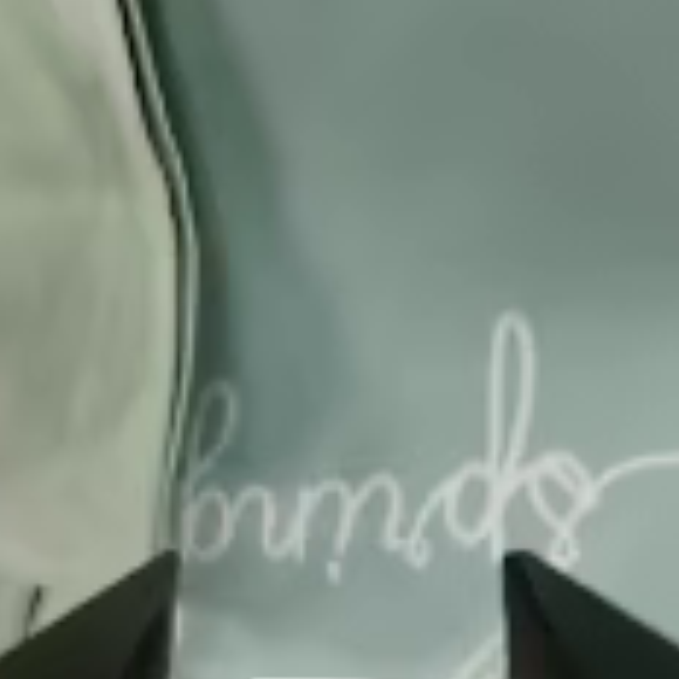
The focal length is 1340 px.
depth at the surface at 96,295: 26.9 cm
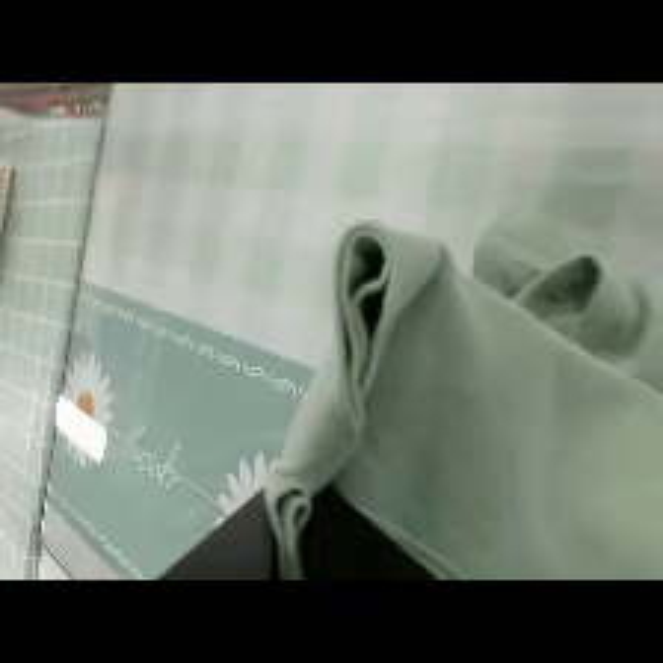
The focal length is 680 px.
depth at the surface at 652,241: 31.4 cm
